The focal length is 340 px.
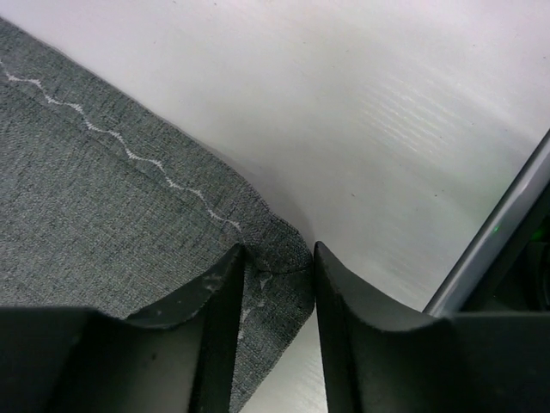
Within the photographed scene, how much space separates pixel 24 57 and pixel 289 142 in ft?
0.422

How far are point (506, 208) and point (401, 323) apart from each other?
108mm

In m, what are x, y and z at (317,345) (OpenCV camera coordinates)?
(0.017, 0.061, 0.149)

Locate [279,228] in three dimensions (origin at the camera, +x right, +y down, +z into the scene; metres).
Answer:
(0.000, 0.009, 0.150)

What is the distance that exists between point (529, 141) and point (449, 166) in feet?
0.122

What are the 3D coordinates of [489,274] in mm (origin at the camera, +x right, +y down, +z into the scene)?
(89, 28, 142)

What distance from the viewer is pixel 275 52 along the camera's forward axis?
5.95 inches

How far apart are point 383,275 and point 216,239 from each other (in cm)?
7.6

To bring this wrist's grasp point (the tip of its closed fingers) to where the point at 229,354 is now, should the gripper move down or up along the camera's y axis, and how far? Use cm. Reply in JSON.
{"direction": "down", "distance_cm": 2.8}

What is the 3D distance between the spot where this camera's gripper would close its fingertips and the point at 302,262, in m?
0.013

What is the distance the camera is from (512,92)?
5.81 inches

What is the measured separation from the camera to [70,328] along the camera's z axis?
0.035m

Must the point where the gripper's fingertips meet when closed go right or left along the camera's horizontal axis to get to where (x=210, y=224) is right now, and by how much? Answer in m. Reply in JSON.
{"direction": "left", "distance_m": 0.029}

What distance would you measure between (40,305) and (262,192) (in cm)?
11.4

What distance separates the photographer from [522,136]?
14.7 cm

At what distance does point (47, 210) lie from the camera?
15.3cm

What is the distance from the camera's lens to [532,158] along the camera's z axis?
0.146 meters

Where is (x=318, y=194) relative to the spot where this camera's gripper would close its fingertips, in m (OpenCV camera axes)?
(0.019, -0.025, 0.000)

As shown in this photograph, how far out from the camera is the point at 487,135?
14.8 cm

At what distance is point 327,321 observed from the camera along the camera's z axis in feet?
0.344

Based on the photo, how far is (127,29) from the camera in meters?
0.153

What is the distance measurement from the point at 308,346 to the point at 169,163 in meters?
0.102
